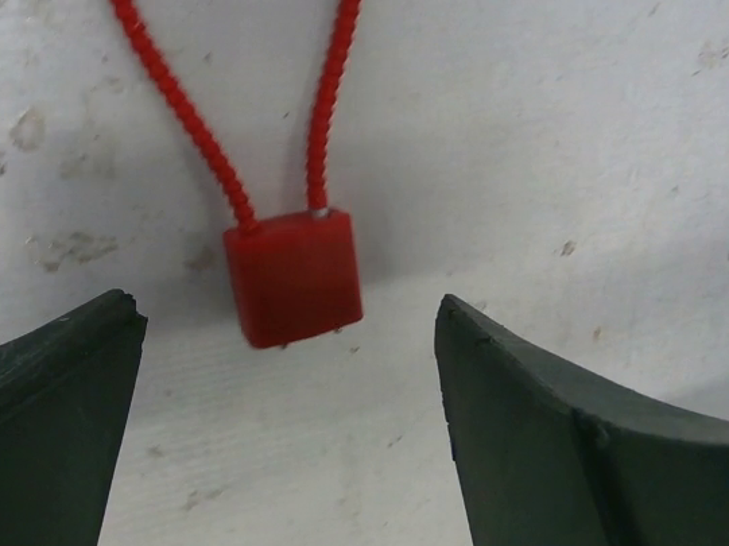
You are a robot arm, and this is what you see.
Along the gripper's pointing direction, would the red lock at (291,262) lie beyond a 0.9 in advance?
No.
